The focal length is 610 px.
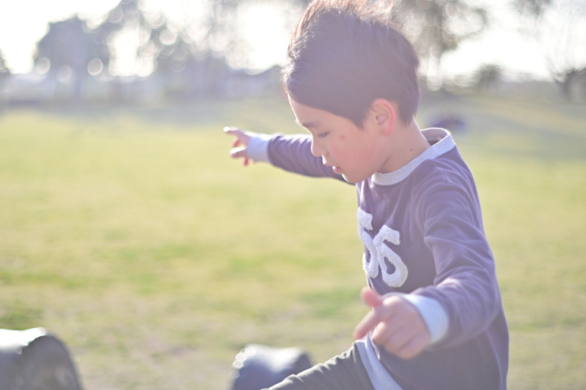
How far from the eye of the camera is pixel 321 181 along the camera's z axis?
11.6 m

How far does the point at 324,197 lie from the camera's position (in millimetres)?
9739

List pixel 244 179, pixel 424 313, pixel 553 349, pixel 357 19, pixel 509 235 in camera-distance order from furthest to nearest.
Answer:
pixel 244 179 > pixel 509 235 > pixel 553 349 > pixel 357 19 > pixel 424 313

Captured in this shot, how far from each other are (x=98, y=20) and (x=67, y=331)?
21.1 m

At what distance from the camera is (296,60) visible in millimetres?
1505

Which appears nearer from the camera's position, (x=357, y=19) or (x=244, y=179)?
(x=357, y=19)

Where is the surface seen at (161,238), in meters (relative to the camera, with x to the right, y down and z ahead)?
(-1.44, 0.47, 6.59)

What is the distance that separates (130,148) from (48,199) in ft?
23.0

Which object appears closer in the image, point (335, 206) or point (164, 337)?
point (164, 337)

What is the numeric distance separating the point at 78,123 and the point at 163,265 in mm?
17382

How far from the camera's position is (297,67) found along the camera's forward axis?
1492 millimetres

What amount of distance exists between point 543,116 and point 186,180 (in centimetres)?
1674

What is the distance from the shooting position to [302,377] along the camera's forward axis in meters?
1.69

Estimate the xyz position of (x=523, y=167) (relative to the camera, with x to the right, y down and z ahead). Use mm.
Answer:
(4872, -588, 13092)

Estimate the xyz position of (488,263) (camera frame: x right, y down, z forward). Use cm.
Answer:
(40, 14, 126)

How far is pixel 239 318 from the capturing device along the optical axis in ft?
13.8

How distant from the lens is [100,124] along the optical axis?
21.5 metres

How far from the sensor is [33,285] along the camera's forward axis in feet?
15.6

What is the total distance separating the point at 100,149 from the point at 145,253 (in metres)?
9.94

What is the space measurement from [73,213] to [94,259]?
7.93 ft

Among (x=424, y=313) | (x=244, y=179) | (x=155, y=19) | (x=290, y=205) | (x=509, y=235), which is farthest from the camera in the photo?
(x=155, y=19)

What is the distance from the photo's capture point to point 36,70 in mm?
16462
